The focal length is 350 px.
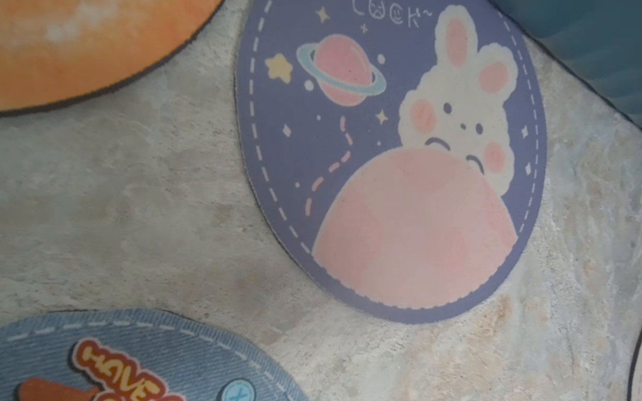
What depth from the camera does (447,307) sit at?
169 mm

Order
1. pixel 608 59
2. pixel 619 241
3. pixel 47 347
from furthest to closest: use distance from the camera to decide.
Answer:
pixel 619 241 → pixel 608 59 → pixel 47 347

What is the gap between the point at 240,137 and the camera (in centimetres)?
14.0

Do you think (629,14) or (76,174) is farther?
(629,14)

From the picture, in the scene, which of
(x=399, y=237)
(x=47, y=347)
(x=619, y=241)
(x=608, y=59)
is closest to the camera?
(x=47, y=347)

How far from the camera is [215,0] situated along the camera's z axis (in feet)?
0.449

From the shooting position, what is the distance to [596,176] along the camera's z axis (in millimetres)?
223

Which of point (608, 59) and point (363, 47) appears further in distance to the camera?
point (608, 59)

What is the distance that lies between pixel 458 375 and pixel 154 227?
6.12 inches

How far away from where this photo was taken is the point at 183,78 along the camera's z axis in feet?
0.443

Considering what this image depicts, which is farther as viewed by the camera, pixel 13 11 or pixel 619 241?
pixel 619 241

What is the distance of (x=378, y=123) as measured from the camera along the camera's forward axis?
0.164 m

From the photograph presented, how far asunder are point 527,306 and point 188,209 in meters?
0.184

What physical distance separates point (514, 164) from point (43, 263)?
21.5cm

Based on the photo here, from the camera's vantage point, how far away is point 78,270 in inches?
4.53

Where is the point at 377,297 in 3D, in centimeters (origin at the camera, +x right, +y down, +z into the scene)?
(2.6, 4.2, 15.5)

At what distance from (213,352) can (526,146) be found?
0.627 feet

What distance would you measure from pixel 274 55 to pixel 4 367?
0.134 meters

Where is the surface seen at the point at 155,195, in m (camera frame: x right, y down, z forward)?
(-0.058, -0.001, 0.127)

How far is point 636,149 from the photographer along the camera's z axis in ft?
0.794

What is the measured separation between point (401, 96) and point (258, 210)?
0.278 feet

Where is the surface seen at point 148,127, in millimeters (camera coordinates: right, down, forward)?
(-60, -23, 129)

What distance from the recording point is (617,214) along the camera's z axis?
0.229 meters
